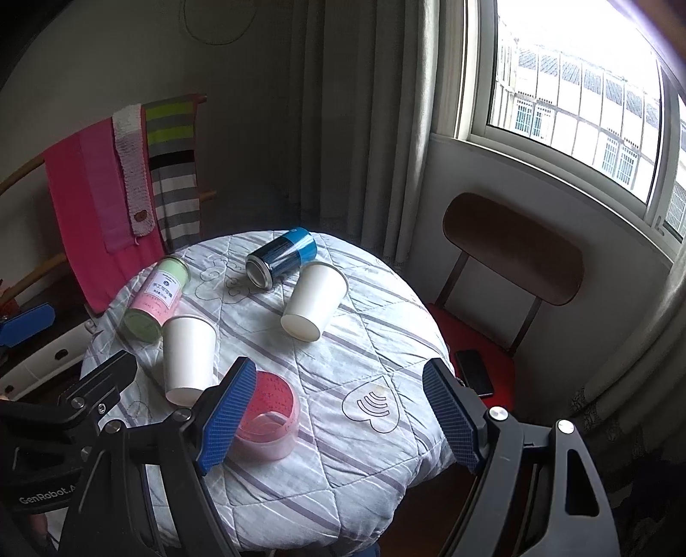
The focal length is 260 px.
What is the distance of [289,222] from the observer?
1439 mm

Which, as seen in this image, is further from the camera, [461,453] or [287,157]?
[287,157]

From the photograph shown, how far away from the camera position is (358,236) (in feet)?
3.428

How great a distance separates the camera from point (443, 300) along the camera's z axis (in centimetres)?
85.3

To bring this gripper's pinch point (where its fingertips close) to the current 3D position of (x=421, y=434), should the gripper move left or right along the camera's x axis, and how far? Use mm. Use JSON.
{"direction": "right", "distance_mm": 86}

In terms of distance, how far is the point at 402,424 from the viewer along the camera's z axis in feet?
0.800

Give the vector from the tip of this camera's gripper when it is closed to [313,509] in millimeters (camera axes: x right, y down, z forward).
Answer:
(-23, 155, 45)

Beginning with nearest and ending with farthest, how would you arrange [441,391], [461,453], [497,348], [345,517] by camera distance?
[461,453] < [441,391] < [345,517] < [497,348]

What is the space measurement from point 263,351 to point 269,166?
53.66 inches

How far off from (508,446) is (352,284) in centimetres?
37.2

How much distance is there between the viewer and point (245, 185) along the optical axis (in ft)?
4.386

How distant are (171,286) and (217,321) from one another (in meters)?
0.089

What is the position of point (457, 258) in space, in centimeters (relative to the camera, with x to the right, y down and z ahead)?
(39.8, -11.6, 81.3)

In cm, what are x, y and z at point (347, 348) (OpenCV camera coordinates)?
(1.1, 6.8, 31.9)

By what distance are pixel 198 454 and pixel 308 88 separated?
121.8cm

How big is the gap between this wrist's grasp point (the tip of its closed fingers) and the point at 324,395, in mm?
158

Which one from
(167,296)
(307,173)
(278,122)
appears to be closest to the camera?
(167,296)

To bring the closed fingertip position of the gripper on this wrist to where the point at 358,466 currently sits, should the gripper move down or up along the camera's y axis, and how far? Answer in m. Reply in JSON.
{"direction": "down", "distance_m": 0.125}

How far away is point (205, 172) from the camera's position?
113.9 cm

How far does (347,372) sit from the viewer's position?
0.293m

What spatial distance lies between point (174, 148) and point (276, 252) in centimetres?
86.9

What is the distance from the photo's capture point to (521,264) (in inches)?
22.54

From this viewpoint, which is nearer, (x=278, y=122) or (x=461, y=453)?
(x=461, y=453)

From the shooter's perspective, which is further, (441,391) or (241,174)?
(241,174)

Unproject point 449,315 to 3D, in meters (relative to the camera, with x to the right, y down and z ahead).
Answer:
(0.351, 0.070, 0.783)

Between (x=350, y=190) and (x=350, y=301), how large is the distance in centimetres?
70.6

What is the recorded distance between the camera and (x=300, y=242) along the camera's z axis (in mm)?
415
